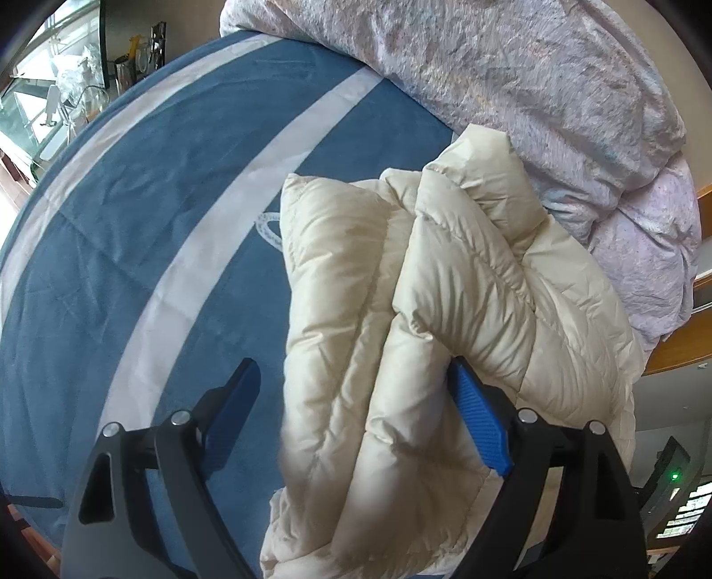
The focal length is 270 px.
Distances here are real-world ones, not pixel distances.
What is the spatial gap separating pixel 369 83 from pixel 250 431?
32.7 cm

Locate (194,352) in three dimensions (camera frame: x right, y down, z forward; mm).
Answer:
(-80, 31, 115)

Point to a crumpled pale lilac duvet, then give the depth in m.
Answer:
[512,80], 0.201 m

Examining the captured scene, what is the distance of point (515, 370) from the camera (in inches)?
4.74

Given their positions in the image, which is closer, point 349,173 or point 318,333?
point 318,333

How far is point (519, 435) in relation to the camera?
0.200 feet

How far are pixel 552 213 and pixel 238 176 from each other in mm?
405

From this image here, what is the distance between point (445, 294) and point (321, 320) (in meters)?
0.051

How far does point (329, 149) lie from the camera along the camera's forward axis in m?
0.183

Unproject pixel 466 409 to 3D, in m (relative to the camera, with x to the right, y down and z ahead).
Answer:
(0.041, 0.044, 0.088)

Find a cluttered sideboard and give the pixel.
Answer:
(67, 89)

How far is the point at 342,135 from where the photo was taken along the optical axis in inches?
7.62

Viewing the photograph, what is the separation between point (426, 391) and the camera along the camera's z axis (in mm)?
91

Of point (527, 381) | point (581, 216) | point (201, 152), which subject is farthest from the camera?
point (581, 216)

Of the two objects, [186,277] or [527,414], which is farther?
[186,277]

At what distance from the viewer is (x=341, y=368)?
0.093 metres

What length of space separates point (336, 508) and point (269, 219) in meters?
0.146

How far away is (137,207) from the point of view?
11.9 cm

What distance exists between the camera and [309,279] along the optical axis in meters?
0.101
